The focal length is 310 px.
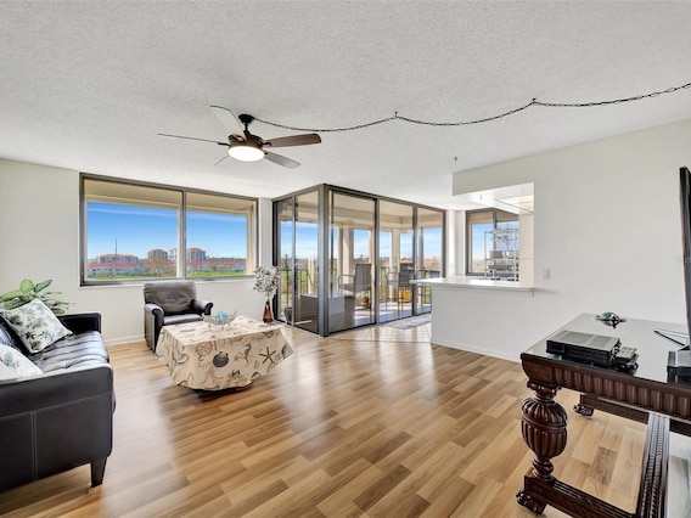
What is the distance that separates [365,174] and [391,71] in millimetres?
2526

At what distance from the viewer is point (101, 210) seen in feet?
14.9

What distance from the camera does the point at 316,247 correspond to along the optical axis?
17.6ft

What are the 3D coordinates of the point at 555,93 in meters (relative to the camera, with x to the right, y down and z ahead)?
(1.53, -1.22, 2.34)

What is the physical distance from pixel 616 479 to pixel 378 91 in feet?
9.25

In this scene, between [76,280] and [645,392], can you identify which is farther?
[76,280]

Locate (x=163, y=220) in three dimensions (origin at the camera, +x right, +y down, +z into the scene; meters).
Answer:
(-3.08, -0.65, 5.05)

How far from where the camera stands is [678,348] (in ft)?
5.48

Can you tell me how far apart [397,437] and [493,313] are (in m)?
2.52

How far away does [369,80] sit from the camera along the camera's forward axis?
212 cm

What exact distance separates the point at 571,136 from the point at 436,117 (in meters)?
1.58

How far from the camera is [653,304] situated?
3065 millimetres

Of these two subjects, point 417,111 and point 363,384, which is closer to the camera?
point 417,111

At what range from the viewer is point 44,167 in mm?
3929

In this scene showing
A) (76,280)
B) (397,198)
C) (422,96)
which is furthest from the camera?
(397,198)

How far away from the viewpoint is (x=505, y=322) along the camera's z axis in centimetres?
402

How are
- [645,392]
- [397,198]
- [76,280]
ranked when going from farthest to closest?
[397,198] > [76,280] > [645,392]

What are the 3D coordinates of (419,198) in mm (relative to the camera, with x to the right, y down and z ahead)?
(1497, -1248, 6478)

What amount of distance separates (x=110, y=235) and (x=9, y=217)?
1098 millimetres

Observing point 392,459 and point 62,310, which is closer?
point 392,459

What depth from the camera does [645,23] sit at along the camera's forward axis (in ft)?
5.52

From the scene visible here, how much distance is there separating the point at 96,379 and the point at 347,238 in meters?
4.30

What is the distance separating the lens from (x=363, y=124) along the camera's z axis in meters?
2.83
